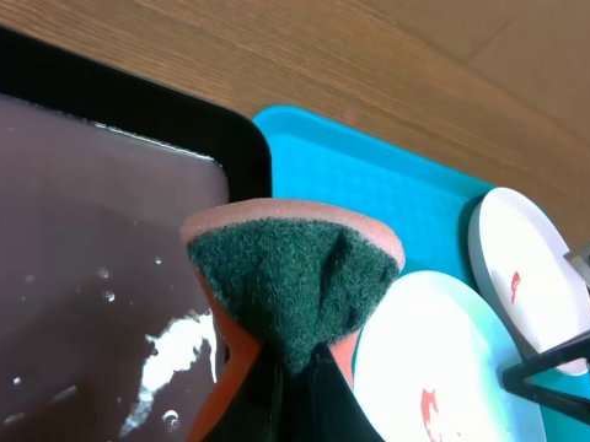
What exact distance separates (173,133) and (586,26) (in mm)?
549

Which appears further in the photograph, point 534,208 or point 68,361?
point 534,208

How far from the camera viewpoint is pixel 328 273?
0.089 m

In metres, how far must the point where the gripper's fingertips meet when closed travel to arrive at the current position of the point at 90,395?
0.121

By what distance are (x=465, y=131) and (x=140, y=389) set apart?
0.435 metres

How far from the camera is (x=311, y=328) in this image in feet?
0.287

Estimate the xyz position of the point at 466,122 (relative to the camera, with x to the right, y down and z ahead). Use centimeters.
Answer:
(20.7, -11.9, 48.1)

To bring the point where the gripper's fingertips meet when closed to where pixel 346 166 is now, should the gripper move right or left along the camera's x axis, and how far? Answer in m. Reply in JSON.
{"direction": "right", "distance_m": 0.042}

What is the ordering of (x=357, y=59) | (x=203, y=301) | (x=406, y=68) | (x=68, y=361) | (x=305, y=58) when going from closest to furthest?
1. (x=68, y=361)
2. (x=203, y=301)
3. (x=305, y=58)
4. (x=357, y=59)
5. (x=406, y=68)

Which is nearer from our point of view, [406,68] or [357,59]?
[357,59]

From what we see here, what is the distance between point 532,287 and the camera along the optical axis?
406mm

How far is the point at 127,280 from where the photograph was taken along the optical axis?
0.642 feet

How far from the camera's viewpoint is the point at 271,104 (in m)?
0.306

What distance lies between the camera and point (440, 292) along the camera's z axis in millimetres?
311

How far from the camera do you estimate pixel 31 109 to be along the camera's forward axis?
201mm

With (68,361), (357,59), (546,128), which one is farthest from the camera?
(546,128)

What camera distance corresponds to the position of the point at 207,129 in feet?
0.756

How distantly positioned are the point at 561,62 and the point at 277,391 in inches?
25.67

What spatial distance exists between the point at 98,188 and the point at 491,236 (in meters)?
0.352

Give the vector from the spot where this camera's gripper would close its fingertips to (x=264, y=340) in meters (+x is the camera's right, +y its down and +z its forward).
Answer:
(-0.005, -0.008, -0.008)

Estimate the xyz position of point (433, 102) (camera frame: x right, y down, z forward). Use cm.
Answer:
(15.7, -13.5, 45.3)

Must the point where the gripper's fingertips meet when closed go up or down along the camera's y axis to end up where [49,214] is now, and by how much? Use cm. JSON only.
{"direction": "up", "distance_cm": 3.7}

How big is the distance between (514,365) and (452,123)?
27.0 cm

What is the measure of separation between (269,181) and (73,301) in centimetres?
11.3

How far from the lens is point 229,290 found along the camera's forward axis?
3.49 inches

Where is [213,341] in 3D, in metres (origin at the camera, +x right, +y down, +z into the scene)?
(-0.043, 0.063, 0.207)

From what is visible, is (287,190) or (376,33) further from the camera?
(376,33)
